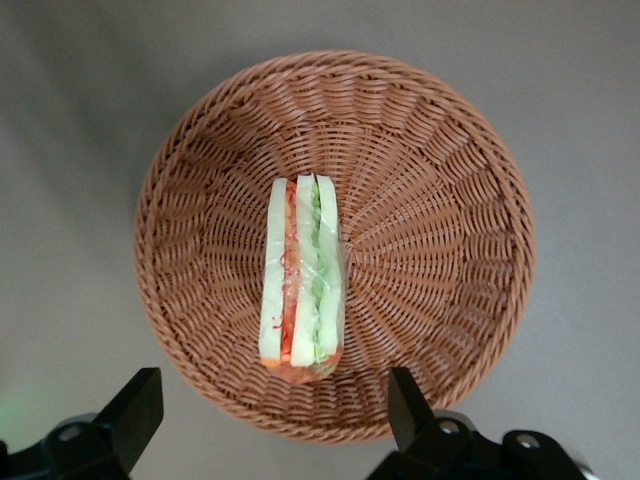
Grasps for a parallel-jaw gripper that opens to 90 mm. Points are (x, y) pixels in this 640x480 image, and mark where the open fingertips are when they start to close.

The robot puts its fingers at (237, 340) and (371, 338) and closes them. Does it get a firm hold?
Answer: Yes

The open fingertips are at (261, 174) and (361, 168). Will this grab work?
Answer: No

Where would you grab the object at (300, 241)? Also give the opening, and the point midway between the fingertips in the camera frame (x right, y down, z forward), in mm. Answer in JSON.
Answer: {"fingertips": [[239, 315], [366, 316]], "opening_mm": 77, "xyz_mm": [-13, 43, 236]}

